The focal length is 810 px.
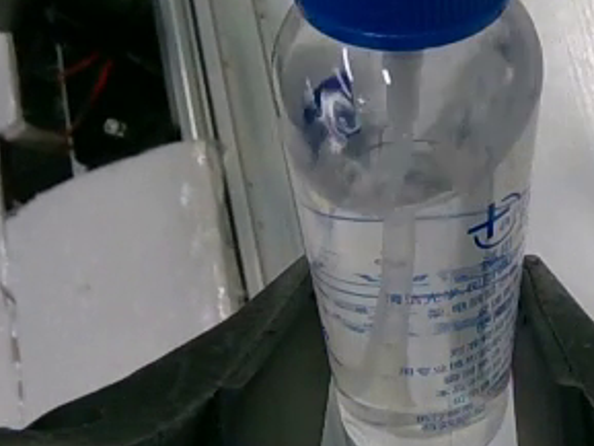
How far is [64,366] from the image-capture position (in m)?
0.515

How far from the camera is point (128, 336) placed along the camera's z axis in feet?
1.635

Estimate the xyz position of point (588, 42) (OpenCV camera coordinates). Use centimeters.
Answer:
(15.7, -9.8, 41.4)

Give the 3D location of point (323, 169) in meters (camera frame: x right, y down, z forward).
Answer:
(0.003, -0.006, 0.085)

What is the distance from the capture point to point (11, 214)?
1.818 ft

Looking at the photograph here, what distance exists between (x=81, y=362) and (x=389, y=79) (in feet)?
1.519

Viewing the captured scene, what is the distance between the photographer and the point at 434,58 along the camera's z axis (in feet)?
0.244

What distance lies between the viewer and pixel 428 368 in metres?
0.107

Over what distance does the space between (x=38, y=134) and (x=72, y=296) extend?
0.112 metres

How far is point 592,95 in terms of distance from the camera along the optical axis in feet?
1.341

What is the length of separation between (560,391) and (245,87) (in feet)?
1.440

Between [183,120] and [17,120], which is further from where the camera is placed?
[17,120]

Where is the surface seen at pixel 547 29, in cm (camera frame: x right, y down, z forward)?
(13.7, -10.7, 42.4)

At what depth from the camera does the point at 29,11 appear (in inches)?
18.45

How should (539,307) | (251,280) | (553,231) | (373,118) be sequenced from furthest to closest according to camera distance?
(251,280)
(553,231)
(539,307)
(373,118)

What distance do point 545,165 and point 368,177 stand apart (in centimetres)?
35.5

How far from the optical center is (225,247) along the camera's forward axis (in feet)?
1.587

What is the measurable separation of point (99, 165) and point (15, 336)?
11.6cm

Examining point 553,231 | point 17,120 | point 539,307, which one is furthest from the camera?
point 17,120

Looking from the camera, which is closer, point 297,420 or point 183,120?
point 297,420

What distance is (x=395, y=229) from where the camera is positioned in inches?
3.42

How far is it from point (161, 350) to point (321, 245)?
1.333 ft

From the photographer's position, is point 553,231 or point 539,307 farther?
point 553,231
